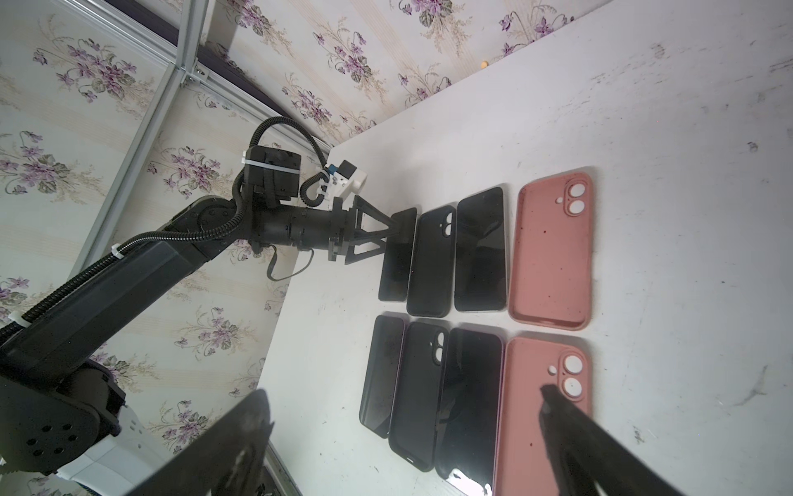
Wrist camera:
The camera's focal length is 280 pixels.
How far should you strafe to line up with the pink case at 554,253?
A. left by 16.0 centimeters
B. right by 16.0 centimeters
B. right by 16.0 centimeters
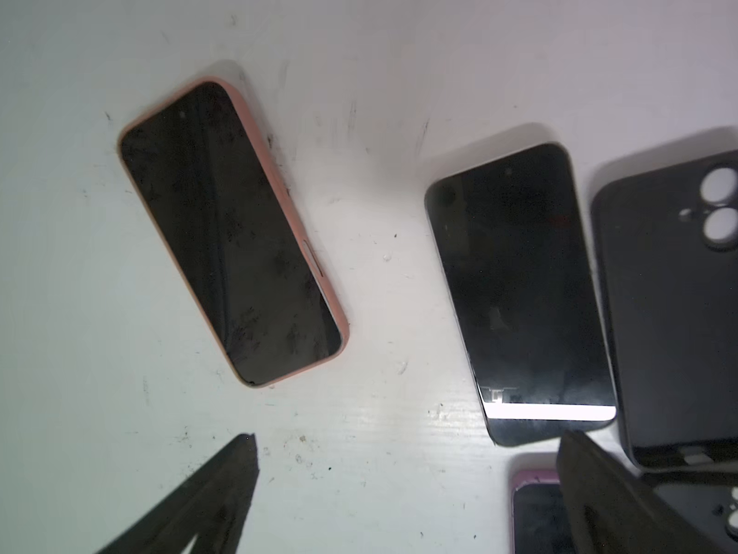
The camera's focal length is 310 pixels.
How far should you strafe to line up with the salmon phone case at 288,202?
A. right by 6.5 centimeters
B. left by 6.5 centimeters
B. left by 6.5 centimeters
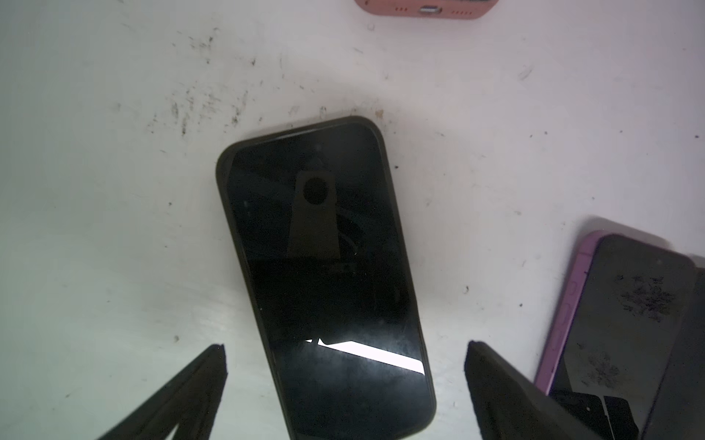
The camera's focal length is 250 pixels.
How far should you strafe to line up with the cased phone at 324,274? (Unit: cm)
Left by 1.1 centimeters
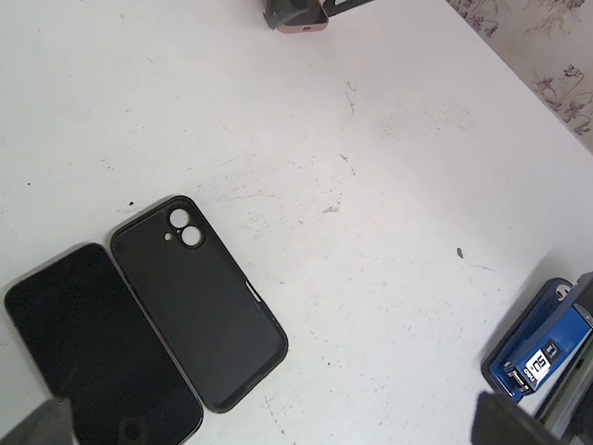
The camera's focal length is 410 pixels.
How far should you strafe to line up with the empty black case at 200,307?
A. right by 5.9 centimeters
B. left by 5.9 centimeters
B. left by 5.9 centimeters
